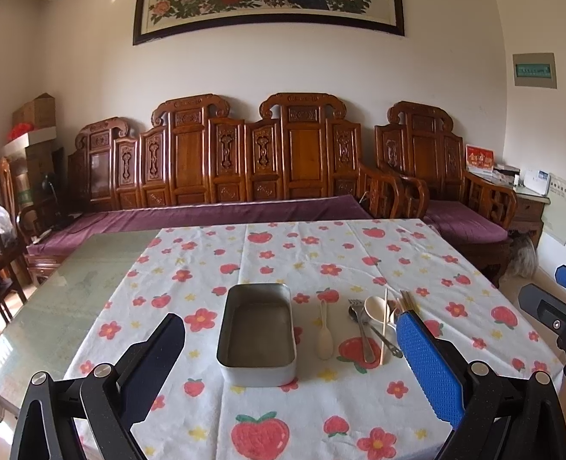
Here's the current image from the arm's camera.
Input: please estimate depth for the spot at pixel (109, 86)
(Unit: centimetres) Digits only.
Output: 135.0
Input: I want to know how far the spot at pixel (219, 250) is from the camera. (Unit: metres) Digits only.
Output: 0.773
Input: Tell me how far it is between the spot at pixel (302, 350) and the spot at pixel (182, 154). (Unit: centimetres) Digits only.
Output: 143.4
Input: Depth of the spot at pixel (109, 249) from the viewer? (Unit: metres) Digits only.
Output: 0.789
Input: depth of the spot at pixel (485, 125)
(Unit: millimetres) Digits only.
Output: 1488
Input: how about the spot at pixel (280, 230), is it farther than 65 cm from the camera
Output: Yep
